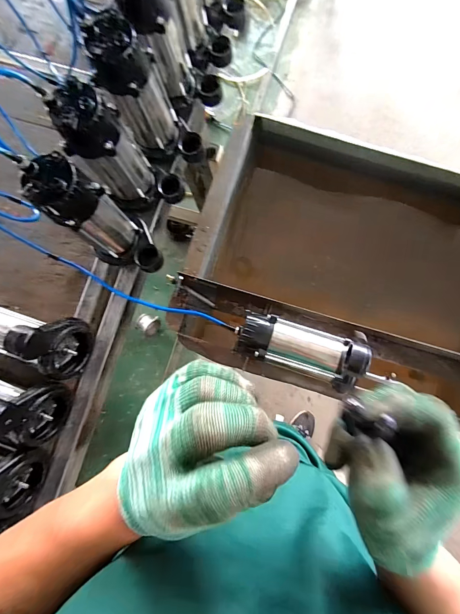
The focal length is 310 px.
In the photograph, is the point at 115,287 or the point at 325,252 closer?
the point at 115,287

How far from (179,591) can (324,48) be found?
2334mm

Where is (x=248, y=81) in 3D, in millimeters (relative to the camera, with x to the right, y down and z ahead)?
(116, -1148, 1704)

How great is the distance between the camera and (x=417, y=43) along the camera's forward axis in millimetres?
1734

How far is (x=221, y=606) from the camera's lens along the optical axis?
189 millimetres

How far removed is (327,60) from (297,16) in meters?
0.25

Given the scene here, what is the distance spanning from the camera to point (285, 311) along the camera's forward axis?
0.66m

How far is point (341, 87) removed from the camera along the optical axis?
157.7 cm

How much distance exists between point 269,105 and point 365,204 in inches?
46.21

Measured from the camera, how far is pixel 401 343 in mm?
603

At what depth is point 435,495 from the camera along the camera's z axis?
0.534 ft

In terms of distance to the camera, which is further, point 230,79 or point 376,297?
point 230,79

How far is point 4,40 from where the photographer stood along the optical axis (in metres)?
0.92

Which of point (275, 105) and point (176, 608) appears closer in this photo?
point (176, 608)

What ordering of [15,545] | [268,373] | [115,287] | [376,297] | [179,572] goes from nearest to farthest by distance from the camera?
[179,572] < [15,545] < [268,373] < [115,287] < [376,297]

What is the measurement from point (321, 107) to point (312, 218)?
43.10 inches

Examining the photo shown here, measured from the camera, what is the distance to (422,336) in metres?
0.80

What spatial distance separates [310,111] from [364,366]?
1.67m

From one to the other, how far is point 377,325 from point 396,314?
0.205ft

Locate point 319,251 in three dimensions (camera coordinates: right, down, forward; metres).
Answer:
(0.279, -0.161, 0.932)

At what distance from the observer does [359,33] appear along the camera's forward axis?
1780 millimetres

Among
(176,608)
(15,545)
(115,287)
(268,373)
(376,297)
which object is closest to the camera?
(176,608)

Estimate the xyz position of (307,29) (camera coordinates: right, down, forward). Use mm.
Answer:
(438, -1474, 1755)
